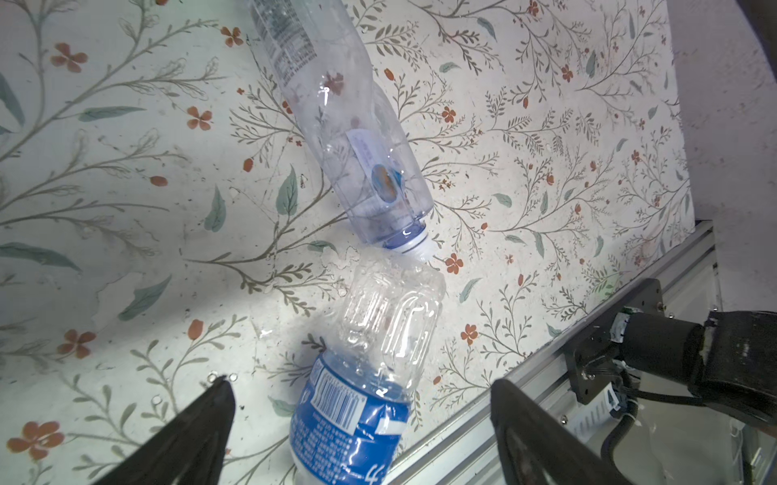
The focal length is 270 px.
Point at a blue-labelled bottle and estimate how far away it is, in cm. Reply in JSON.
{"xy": [352, 415], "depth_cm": 14.4}
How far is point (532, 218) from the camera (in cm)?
27.7
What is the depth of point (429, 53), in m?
0.23
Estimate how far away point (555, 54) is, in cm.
28.9
